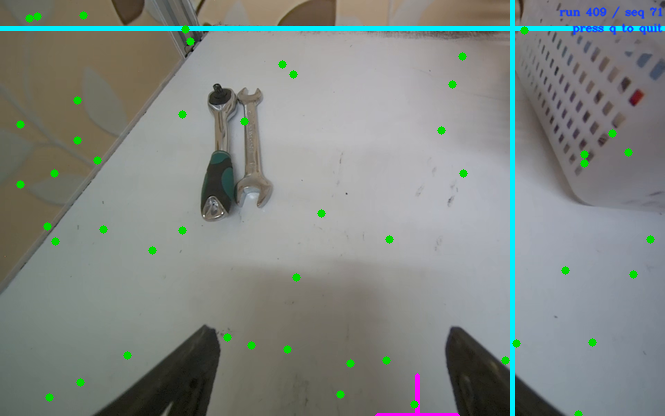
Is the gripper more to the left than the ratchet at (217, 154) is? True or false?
false
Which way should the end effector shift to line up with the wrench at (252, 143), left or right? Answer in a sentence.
Horizontally, the wrench at (252, 143) is offset from the gripper to the left.
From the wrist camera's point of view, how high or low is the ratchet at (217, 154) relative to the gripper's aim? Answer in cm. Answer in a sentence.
Aligning the fingers with the ratchet at (217, 154), as seen in the wrist camera, takes a vertical move of 3.3 cm up.
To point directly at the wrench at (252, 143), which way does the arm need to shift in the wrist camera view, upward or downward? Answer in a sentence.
In the wrist camera image, pointing straight at the wrench at (252, 143) requires the gripper to move up.
